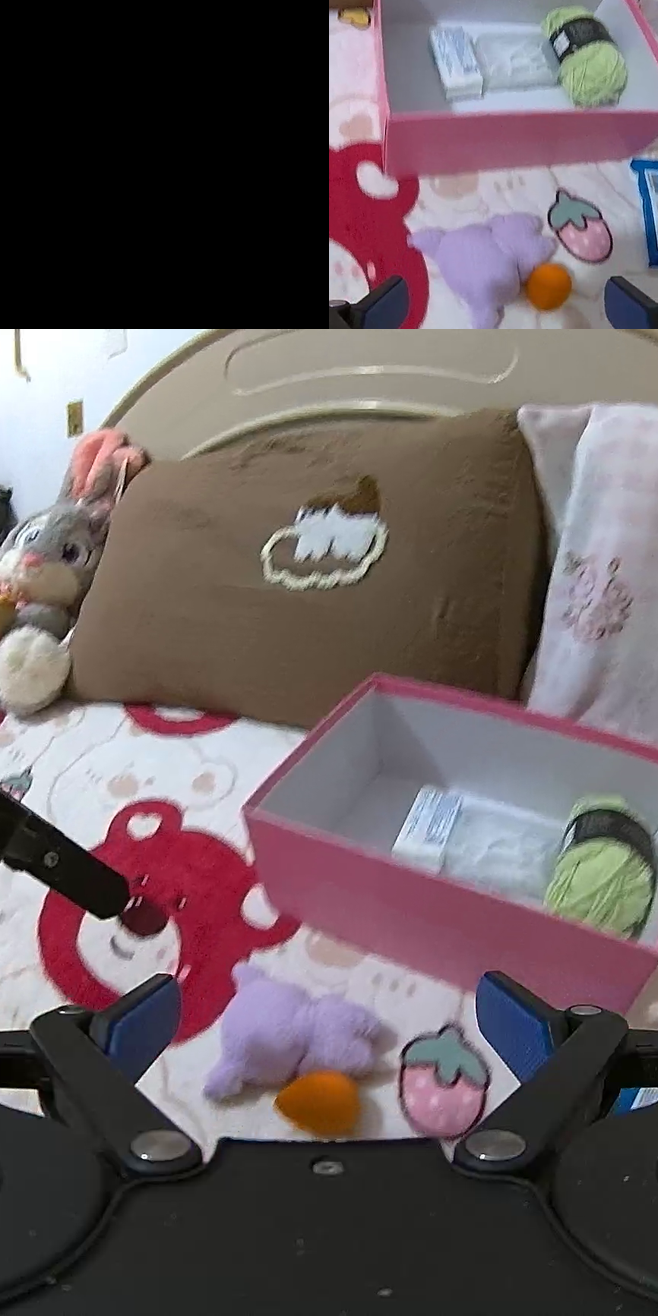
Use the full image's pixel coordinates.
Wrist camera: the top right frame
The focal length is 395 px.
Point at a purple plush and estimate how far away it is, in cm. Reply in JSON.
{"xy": [483, 261], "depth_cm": 32.7}
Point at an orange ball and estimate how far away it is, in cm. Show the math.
Pixel: (549, 285)
Opposite edges: (535, 308), (563, 264)
Apparent size = sqrt((563 - 535)**2 + (308 - 264)**2) = 52 px
Physical size ~ 4.7 cm
Depth = focal length * physical size / apparent size = 395 * 4.7 / 52 = 35.7 cm
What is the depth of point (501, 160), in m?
0.378
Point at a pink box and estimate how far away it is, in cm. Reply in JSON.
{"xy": [525, 135], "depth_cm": 33.5}
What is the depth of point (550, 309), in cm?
33.6
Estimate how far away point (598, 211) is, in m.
0.416
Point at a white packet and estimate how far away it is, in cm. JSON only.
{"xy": [458, 63], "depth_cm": 40.7}
